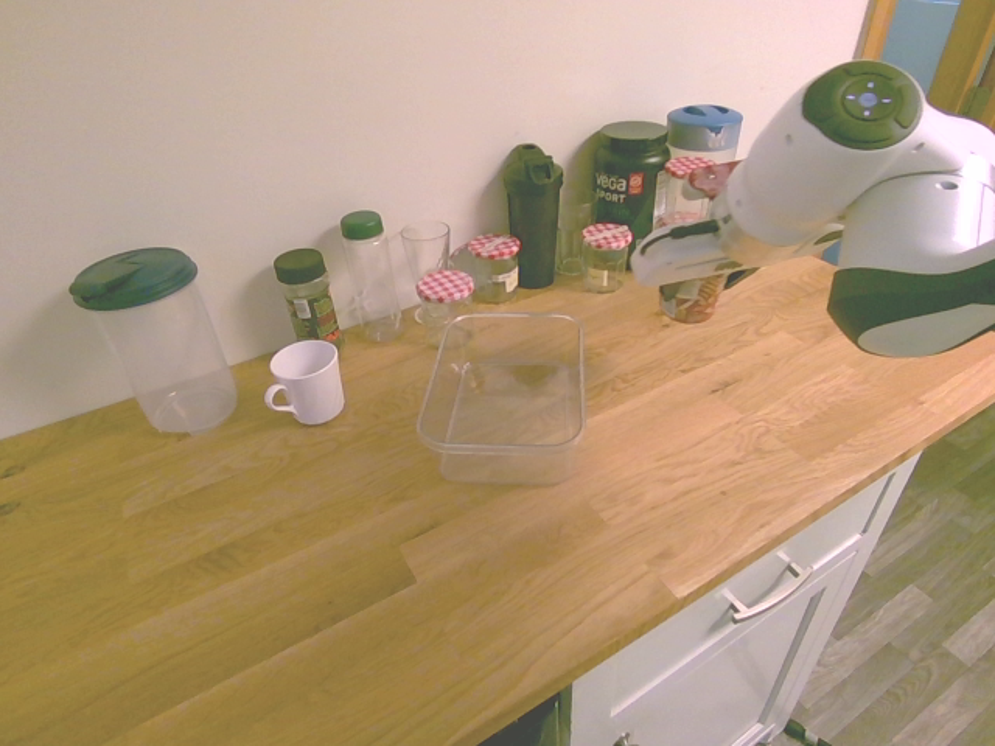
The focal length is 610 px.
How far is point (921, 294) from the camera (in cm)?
38.5
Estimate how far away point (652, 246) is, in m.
0.540
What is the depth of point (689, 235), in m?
0.533
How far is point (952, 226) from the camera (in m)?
0.397
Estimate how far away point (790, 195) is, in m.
0.432
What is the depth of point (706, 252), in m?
0.548
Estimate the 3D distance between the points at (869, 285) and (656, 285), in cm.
21.2
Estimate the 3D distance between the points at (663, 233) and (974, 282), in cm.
23.0
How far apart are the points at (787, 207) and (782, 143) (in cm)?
5.0
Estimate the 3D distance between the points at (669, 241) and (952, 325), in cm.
21.7
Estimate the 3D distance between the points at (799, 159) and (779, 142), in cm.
2.0
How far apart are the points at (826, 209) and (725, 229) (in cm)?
8.9
